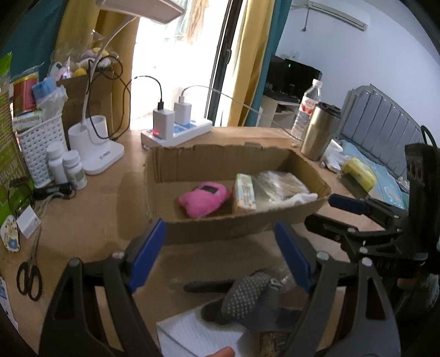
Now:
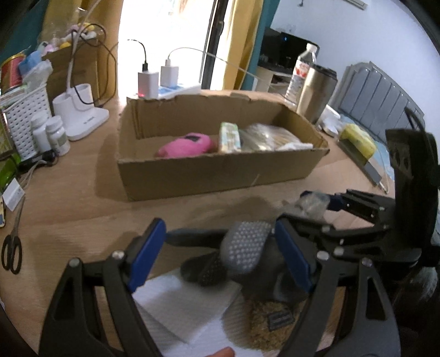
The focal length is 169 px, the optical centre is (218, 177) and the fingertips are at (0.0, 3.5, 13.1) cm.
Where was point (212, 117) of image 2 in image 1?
[227, 165]
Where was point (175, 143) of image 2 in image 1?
[195, 194]
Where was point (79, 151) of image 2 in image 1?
[96, 187]
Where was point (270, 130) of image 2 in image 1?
[280, 179]
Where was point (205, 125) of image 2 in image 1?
[220, 172]
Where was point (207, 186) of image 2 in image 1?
[224, 235]
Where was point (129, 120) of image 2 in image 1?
[151, 168]
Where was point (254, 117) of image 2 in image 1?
[264, 164]
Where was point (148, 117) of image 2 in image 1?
[167, 163]
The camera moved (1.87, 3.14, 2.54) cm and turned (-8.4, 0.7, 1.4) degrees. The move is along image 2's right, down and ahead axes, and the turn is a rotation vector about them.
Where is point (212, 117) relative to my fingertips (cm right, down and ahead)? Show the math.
Same point in image 1: (227, 165)
Lens distortion: too large to triangulate
Estimated depth: about 24.9 cm
Right of the camera: about -1.0 cm
Down from the camera: about -9.3 cm
Offset = (right, down, depth) - fingertips = (-1.0, -9.3, 24.9) - (0.0, 3.5, 13.1) = (-1.0, -12.8, 11.8) cm
If I closed now, would that point be between the fingertips? no
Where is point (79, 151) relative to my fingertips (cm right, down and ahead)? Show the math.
Same point in image 1: (96, 187)
Lens distortion: too large to triangulate
Estimated depth: about 19.9 cm
Right of the camera: about -22.2 cm
Down from the camera: about -4.1 cm
Offset = (right, down, depth) - fingertips = (-22.2, -4.1, 19.9) - (0.0, 3.5, 13.1) = (-22.2, -7.6, 6.8) cm
If I closed now, would that point be between the fingertips? no
